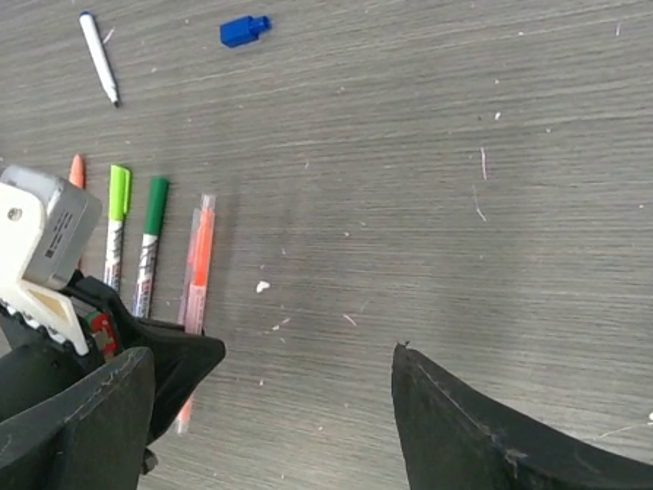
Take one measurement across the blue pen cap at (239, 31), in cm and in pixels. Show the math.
Physical span ~ 3.5 cm
Endpoints: (219, 38), (269, 22)
Span in the image = sqrt((269 - 219)**2 + (38 - 22)**2) = 52 px
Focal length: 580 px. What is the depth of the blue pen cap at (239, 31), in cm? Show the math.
Distance from the camera = focal length * physical span / span in the image = 580 * 3.5 / 52 = 39.0 cm
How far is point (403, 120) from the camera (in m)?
0.321
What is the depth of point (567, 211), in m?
0.279
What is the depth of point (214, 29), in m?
0.391
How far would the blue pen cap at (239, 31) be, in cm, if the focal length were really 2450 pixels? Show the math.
Distance from the camera = focal length * physical span / span in the image = 2450 * 3.5 / 52 = 164.9 cm
